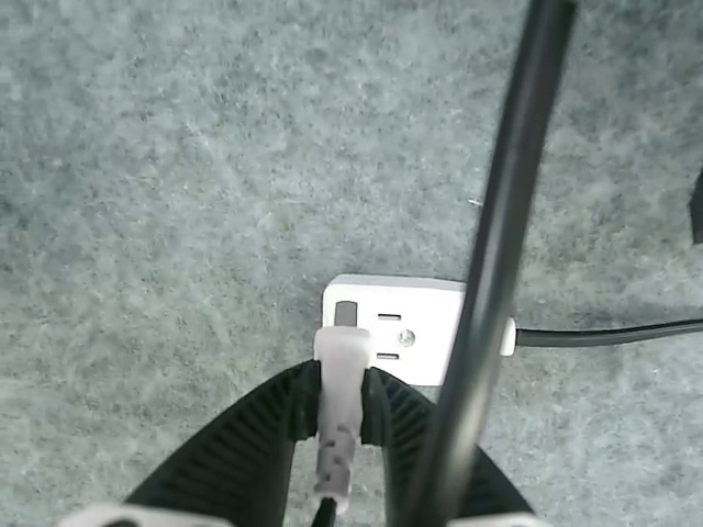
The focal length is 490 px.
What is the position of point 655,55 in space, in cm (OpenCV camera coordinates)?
(8.0, -5.7, 13.5)

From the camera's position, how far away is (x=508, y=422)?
0.588ft

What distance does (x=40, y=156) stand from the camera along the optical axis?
0.533ft

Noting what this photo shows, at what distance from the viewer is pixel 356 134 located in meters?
0.150

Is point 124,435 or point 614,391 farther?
point 124,435

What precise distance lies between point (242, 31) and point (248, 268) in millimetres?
73

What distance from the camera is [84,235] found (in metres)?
0.171

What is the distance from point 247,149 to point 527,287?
0.327 ft

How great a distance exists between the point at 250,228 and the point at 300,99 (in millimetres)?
45

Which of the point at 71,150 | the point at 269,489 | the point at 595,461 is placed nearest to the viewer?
the point at 269,489

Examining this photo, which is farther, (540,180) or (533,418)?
(533,418)

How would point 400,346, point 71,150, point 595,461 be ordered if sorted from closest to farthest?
point 400,346 → point 71,150 → point 595,461

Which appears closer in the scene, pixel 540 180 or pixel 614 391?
pixel 540 180

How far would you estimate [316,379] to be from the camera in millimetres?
123

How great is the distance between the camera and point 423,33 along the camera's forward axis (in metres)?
0.139

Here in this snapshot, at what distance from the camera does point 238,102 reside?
0.151 m

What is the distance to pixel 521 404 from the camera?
0.176m

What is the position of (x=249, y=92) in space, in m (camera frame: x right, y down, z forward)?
(-0.034, -0.052, 0.149)

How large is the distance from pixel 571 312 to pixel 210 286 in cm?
12.2

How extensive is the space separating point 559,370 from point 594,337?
0.057ft

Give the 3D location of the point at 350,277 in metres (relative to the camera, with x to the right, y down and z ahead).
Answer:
(-0.004, 0.004, 0.159)

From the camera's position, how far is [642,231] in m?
0.152

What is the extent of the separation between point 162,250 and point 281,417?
91mm
